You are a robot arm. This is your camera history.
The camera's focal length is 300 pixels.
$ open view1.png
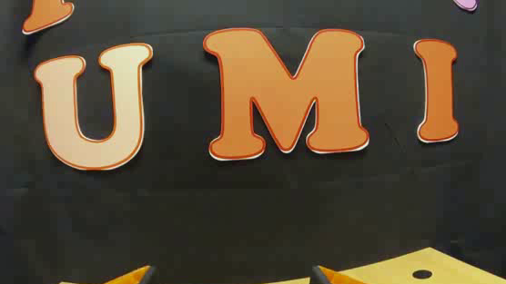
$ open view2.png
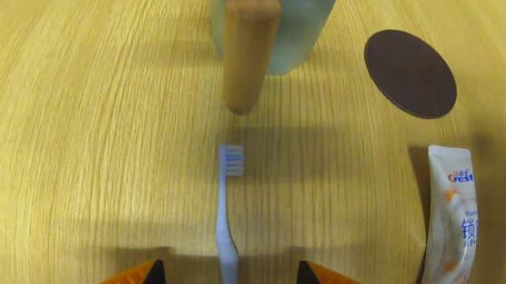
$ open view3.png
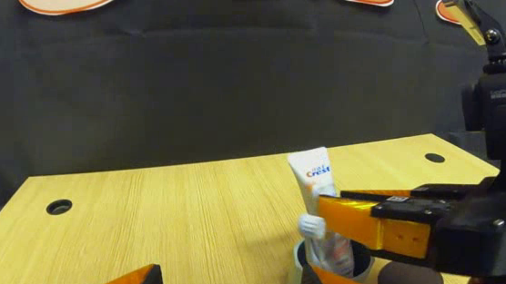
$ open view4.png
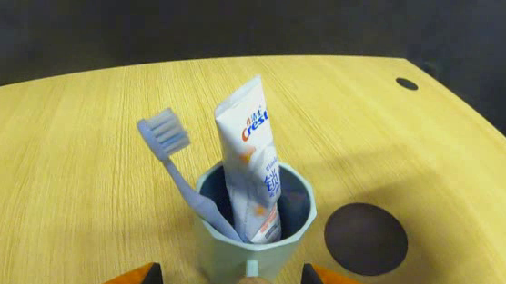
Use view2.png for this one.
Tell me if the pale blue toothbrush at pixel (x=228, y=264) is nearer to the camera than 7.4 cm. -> no
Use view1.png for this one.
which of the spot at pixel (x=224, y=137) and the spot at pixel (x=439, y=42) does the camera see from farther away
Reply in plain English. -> Of the two, the spot at pixel (x=224, y=137) and the spot at pixel (x=439, y=42), the farther is the spot at pixel (x=439, y=42).
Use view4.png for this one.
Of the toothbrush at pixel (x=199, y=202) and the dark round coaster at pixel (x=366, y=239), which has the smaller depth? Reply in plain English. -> Of the dark round coaster at pixel (x=366, y=239) and the toothbrush at pixel (x=199, y=202), the one nearer the lens is the toothbrush.
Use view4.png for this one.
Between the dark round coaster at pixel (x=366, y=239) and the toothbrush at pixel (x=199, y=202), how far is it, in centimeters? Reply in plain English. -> The 3D distance between the toothbrush at pixel (x=199, y=202) and the dark round coaster at pixel (x=366, y=239) comes to 21.1 cm.
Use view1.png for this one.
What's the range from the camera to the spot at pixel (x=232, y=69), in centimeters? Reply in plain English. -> By my estimate, the spot at pixel (x=232, y=69) is 68.3 cm from the camera.
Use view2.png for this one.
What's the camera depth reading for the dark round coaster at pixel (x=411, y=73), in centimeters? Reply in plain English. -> The picture puts the dark round coaster at pixel (x=411, y=73) at a depth of 20.7 cm.
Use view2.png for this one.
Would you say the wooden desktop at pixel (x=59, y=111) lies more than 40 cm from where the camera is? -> no
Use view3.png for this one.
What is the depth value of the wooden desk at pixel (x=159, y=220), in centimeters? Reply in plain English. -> The depth of the wooden desk at pixel (x=159, y=220) is 46.9 cm.
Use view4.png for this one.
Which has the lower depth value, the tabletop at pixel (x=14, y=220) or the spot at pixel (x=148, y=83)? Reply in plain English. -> Of the tabletop at pixel (x=14, y=220) and the spot at pixel (x=148, y=83), the lower depth value goes to the tabletop at pixel (x=14, y=220).
